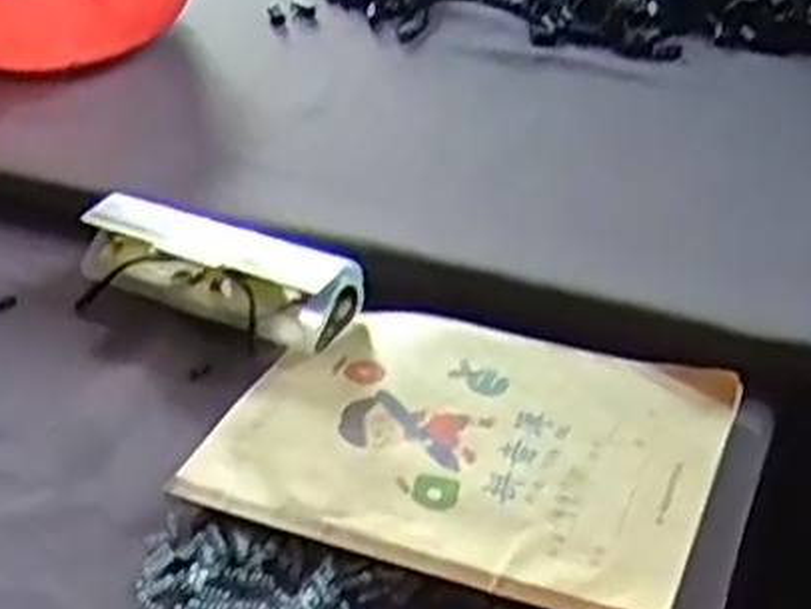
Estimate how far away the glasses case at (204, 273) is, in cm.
56.0
